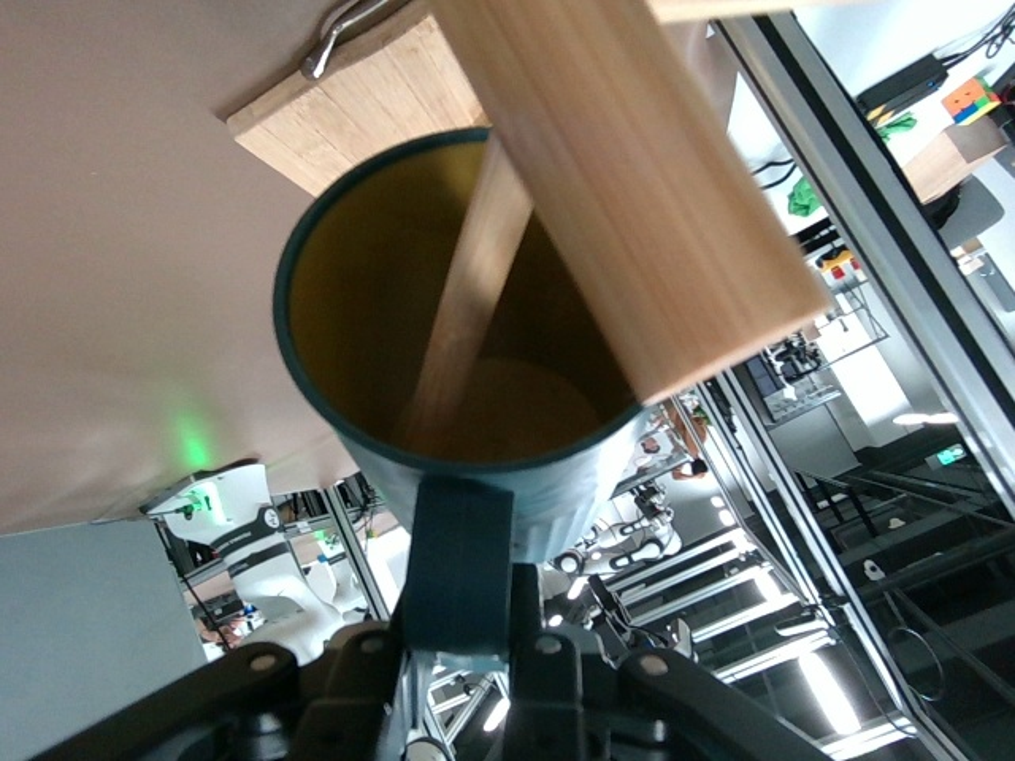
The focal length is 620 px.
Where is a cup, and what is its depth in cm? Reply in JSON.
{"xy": [544, 432], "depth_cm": 18.0}
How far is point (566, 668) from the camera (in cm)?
11.0
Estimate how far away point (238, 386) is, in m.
0.799
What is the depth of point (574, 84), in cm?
6.9
